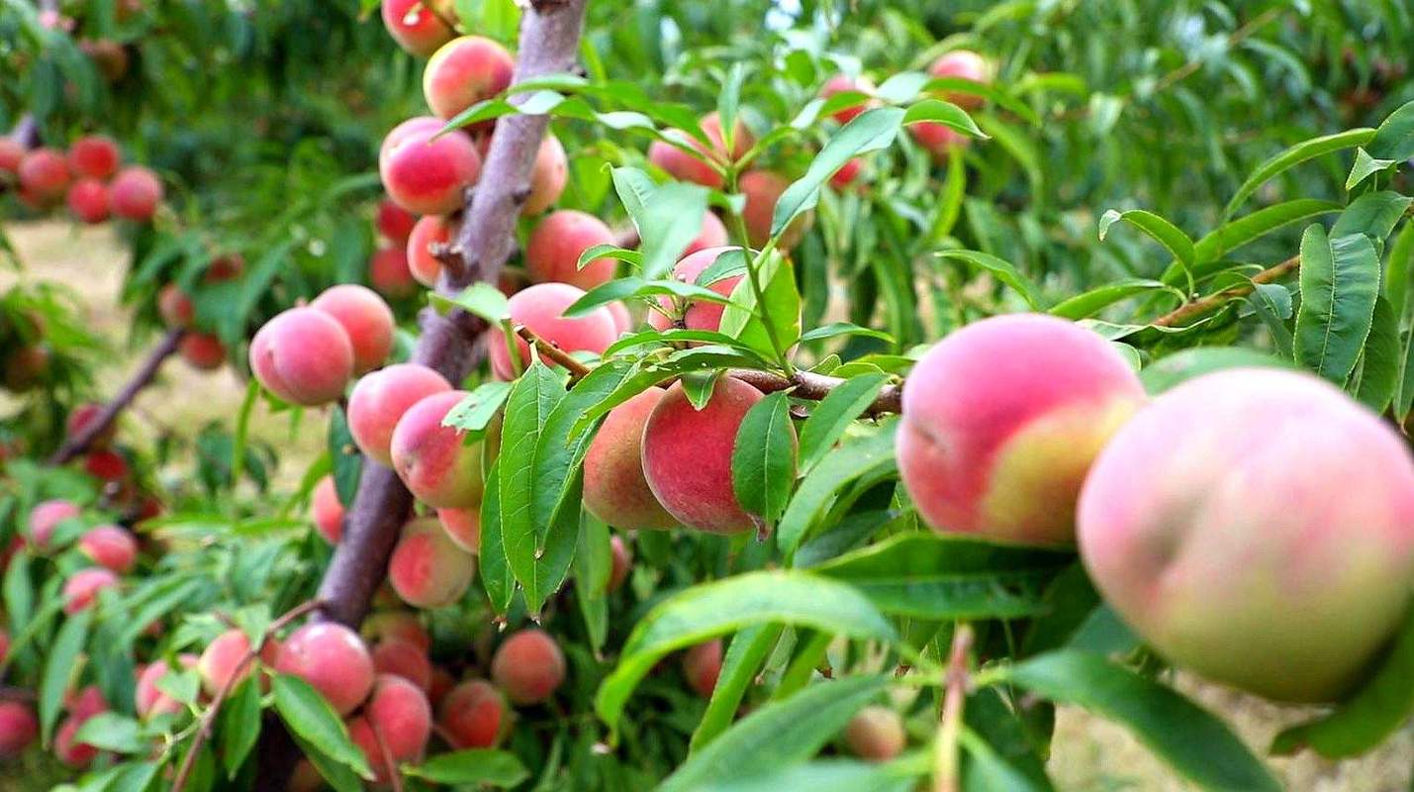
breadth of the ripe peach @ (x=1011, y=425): 6.8cm.
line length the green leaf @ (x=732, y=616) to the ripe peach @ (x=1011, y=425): 11.5cm.
